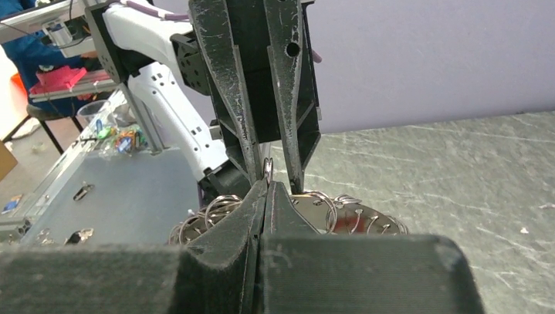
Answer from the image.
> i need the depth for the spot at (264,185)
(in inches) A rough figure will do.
about 5 in
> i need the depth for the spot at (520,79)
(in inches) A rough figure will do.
about 29 in
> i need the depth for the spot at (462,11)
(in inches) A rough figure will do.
about 26 in
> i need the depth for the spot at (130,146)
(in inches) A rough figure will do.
about 35 in
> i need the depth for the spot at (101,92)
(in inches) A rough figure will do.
about 49 in
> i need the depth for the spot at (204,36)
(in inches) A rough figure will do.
about 7 in
